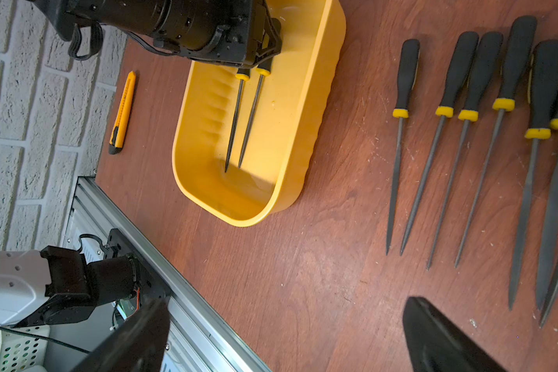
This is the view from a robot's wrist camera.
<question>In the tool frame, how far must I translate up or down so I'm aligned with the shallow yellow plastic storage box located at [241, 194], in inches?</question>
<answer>You'd move 3.4 inches down.</answer>
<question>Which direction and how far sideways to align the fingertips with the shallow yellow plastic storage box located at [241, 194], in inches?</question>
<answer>2.3 inches to the left, more or less.</answer>
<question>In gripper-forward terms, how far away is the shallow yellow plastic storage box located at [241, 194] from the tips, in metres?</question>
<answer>0.211 metres from the fingertips.</answer>
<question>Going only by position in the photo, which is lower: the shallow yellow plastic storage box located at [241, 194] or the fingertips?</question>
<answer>In the photo, the fingertips appear lower than the shallow yellow plastic storage box located at [241, 194].</answer>
